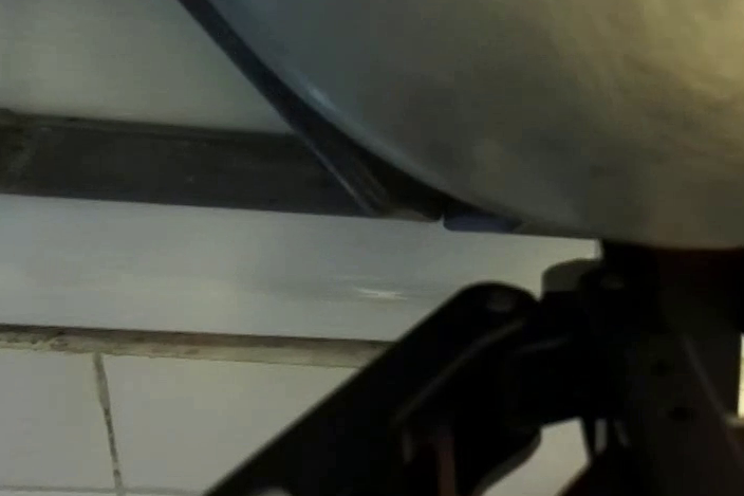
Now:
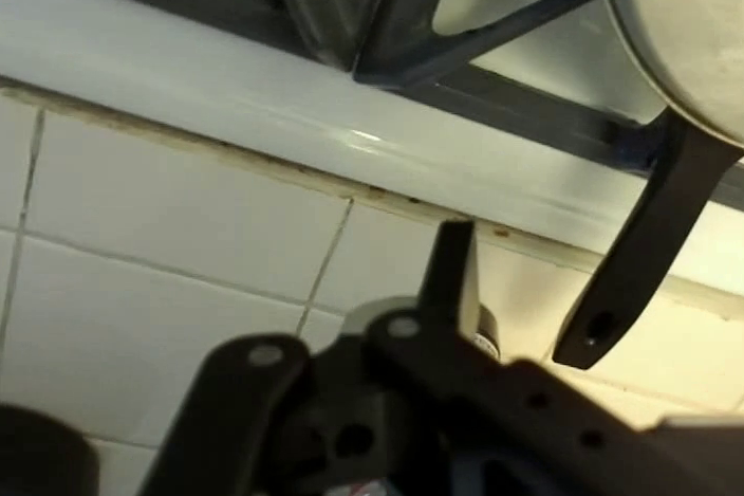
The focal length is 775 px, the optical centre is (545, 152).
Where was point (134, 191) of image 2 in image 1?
[228, 419]
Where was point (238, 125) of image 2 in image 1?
[324, 314]
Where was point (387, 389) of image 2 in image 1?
on the gripper
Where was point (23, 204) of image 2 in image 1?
[113, 461]
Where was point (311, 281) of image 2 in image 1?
hidden
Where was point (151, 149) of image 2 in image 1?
[231, 368]
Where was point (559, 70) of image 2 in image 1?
hidden
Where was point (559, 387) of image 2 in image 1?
on the gripper
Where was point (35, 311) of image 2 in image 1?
out of view
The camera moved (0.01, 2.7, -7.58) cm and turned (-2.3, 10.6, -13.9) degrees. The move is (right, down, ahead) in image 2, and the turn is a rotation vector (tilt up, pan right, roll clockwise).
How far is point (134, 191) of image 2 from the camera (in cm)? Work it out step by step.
In image 1: (228, 419)
Lens distortion: small
Corrected for the turn = (228, 419) rotated by (2.3, -10.6, 13.9) degrees = (-8, 302)
Shift in x = -8 - 134 = -142 px
Pixels from centre = -8 - 545 = -553 px
Depth = (focal length * move right - pixels from centre * move ahead) / shift = (775 * 0.01 - (-553) * (-7.58)) / (-142) = (7.75 - 4191.74) / (-142) = -4183.99 / (-142) = 29.5 cm
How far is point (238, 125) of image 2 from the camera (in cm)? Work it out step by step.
In image 1: (324, 314)
Lens distortion: small
Corrected for the turn = (324, 314) rotated by (2.3, -10.6, 13.9) degrees = (130, 213)
Shift in x = 130 - 238 = -108 px
Pixels from centre = 130 - 545 = -415 px
Depth = (focal length * move right - pixels from centre * move ahead) / shift = (775 * 0.01 - (-415) * (-7.58)) / (-108) = (7.75 - 3145.7) / (-108) = -3137.95 / (-108) = 29.1 cm
